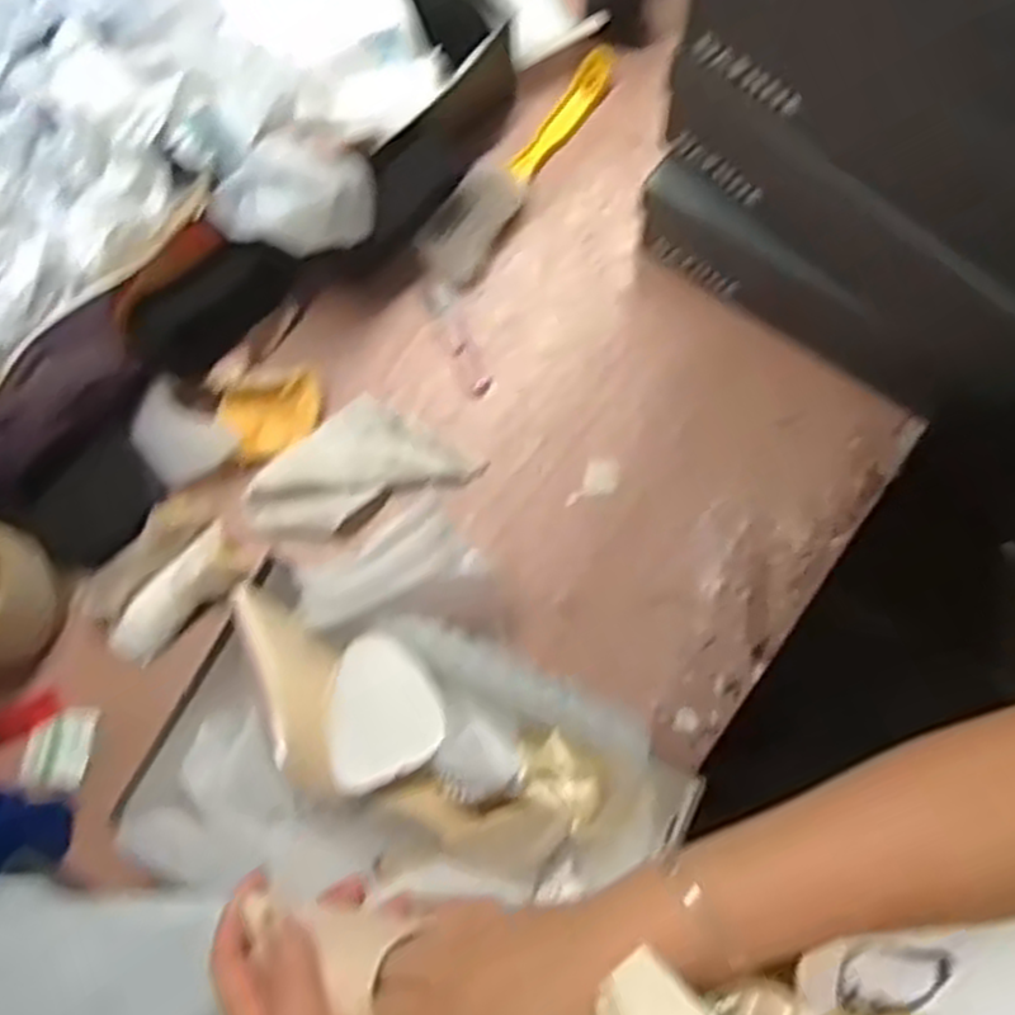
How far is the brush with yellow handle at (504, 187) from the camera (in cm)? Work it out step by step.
Edges: (610, 49), (429, 283)
True size parallel to the image plane ~ 23.8 cm
Apparent size = sqrt((610 - 429)**2 + (283 - 49)**2) = 296 px
Focal length ~ 960 px
Depth = focal length * true size / apparent size = 960 * 23.8 / 296 = 77.2 cm
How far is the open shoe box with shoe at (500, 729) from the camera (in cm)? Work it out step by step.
Edges: (167, 724), (684, 833)
True size parallel to the image plane ~ 32.2 cm
Apparent size = sqrt((684 - 167)**2 + (833 - 724)**2) = 528 px
Depth = focal length * true size / apparent size = 960 * 32.2 / 528 = 58.5 cm
